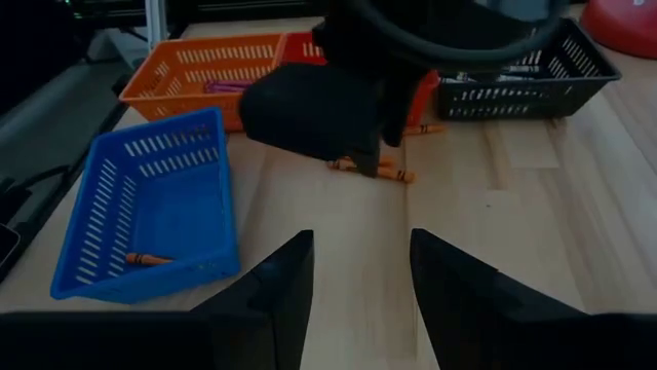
State whether the fingertips appear to the right or left of the black basket @ (x=576, y=70) in the image. left
The black basket @ (x=576, y=70) doesn't move. Which way, right or left, does the red basket @ (x=302, y=51) need to travel in the image to reach it? right
Would the gripper's fingertips be past the black basket @ (x=576, y=70) after a 20 inches push forward? (yes/no) yes
